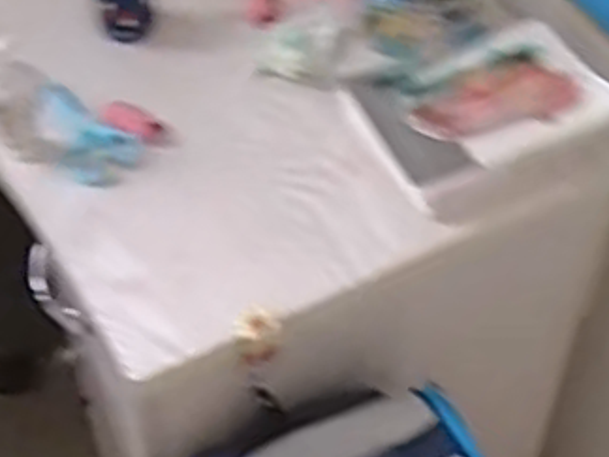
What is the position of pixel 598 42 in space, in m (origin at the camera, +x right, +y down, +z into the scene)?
(0.283, -0.179, 1.006)

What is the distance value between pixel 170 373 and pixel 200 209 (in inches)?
5.77

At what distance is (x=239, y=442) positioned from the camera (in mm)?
903

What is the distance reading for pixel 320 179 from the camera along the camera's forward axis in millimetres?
899

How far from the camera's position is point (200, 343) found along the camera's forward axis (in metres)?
0.794

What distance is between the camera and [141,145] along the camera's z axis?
0.920 m

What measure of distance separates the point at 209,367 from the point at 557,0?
1.686 ft

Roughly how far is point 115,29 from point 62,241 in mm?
237

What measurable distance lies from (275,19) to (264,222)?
231 millimetres

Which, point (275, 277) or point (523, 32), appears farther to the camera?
point (523, 32)

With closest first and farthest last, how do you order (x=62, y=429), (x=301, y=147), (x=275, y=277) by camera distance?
1. (x=275, y=277)
2. (x=301, y=147)
3. (x=62, y=429)

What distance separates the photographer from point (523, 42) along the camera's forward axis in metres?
0.947

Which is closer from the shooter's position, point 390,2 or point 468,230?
point 468,230

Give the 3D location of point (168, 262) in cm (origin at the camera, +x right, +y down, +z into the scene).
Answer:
(-10.6, 2.6, 84.0)

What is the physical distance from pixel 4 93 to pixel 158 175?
14.9cm

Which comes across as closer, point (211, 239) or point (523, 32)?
point (211, 239)

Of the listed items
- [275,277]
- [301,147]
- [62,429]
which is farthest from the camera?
[62,429]

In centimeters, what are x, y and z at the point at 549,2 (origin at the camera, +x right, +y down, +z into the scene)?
(24.5, -22.5, 104.4)

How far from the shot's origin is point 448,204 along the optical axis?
85.8 centimetres

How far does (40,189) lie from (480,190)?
0.365 meters

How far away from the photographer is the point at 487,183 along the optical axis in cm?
86.7

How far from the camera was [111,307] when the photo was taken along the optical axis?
2.650 feet

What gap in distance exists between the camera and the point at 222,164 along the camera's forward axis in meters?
0.908
